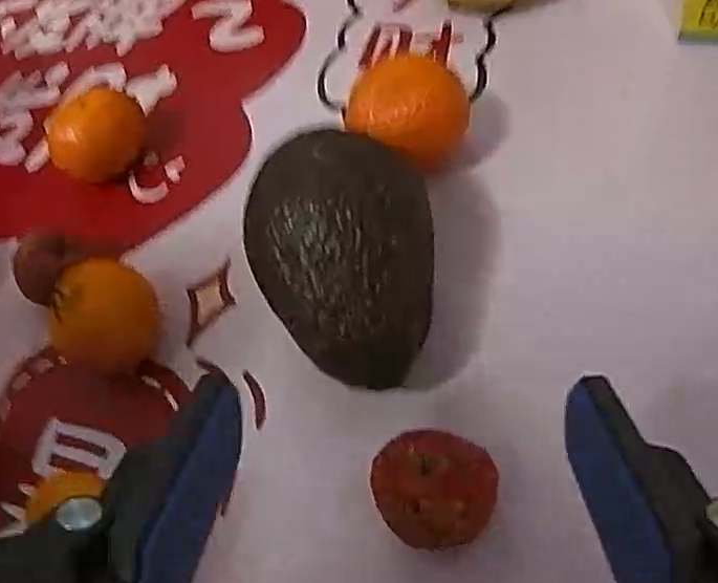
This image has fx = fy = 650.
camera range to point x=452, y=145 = 21.6 centimetres.
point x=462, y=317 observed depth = 20.0 centimetres.
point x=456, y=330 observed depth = 19.8 centimetres.
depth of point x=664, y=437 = 16.6 centimetres.
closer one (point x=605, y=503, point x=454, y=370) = Point x=605, y=503.
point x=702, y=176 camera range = 20.7 centimetres.
